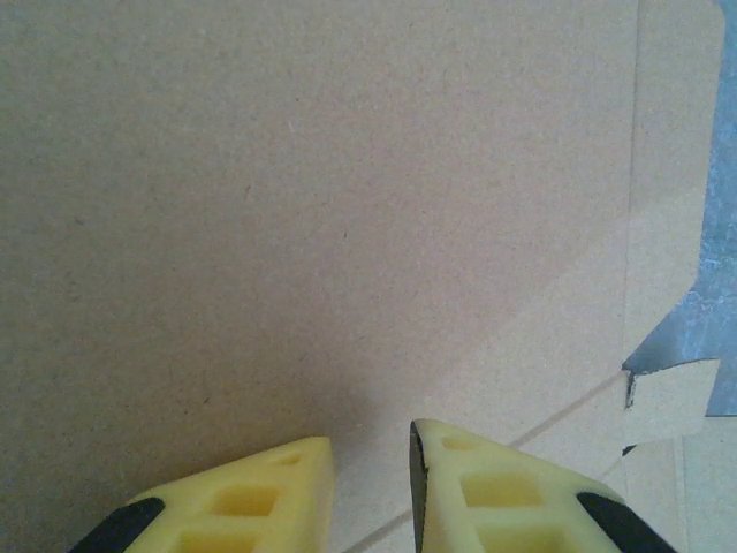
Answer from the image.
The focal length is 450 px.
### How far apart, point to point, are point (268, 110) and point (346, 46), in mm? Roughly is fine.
Around 20 mm.

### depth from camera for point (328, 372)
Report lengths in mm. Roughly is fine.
Around 92 mm.

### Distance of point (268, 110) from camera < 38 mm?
No.

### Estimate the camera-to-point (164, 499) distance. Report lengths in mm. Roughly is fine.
Around 65 mm.

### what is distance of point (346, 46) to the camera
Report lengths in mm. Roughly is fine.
Around 82 mm.

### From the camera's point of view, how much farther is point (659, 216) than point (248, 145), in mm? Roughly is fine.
Around 83 mm.

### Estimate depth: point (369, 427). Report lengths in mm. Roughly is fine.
Around 101 mm.

